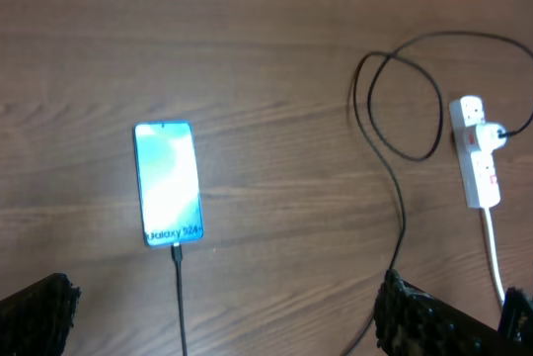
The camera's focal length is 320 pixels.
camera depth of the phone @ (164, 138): 415 mm
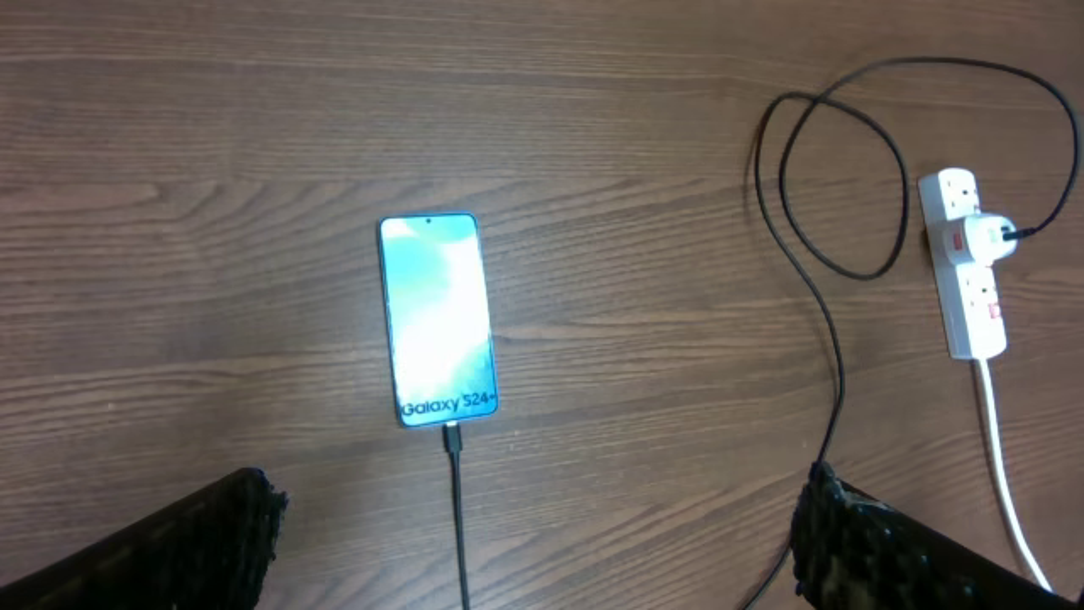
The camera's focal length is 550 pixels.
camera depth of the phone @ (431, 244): 416 mm
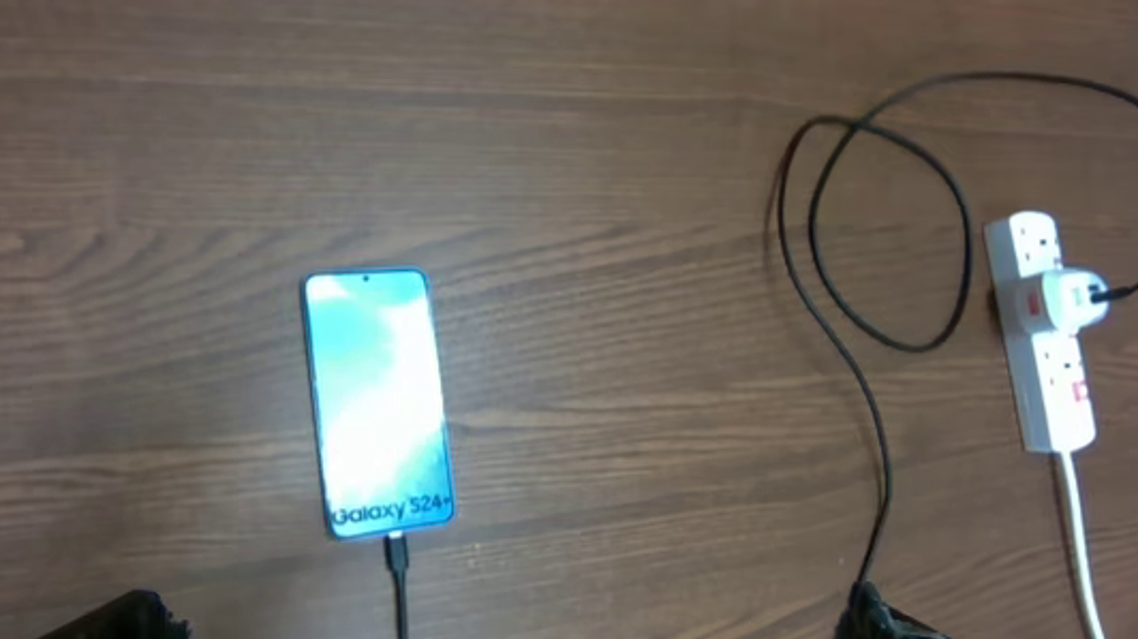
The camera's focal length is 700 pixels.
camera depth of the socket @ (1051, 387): 582 mm
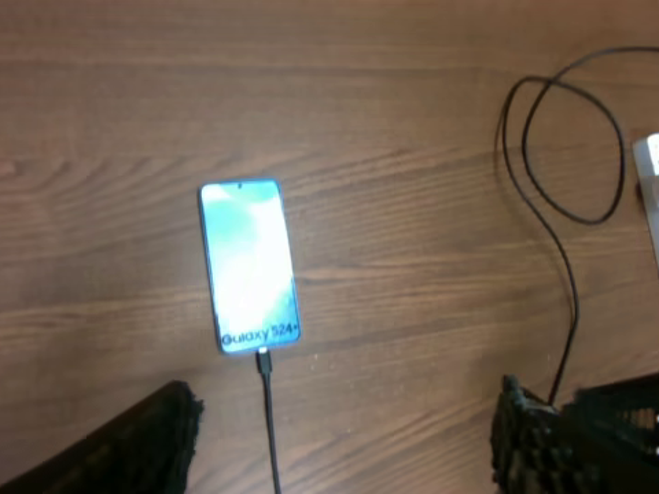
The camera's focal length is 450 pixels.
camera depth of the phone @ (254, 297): 411 mm
